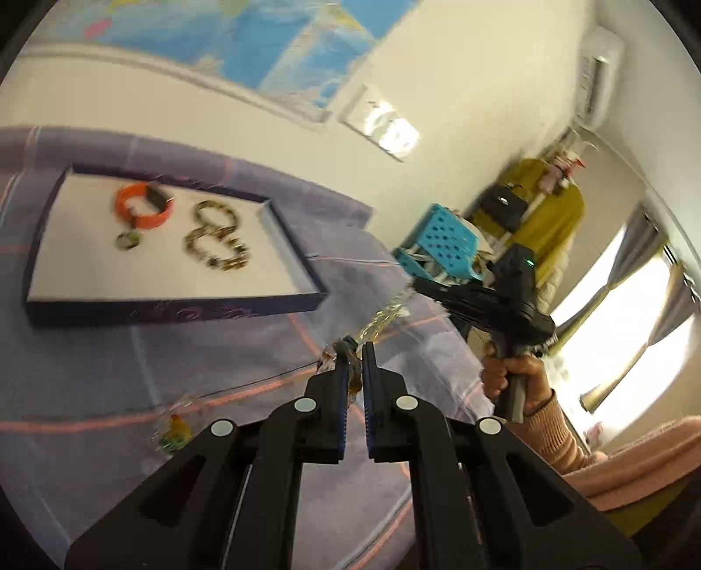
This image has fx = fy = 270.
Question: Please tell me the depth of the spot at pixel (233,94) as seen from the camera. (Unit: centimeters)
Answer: Estimated at 28.7 centimeters.

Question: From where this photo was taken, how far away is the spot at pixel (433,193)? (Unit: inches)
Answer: Close to 34.1 inches.

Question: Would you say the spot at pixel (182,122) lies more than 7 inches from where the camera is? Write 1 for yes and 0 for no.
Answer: 1

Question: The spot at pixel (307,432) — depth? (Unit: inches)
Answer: Somewhere near 2.7 inches.

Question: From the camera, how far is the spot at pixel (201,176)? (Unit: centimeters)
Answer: 33.2 centimeters or so.

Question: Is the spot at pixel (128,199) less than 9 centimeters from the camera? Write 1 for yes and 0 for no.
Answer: 0

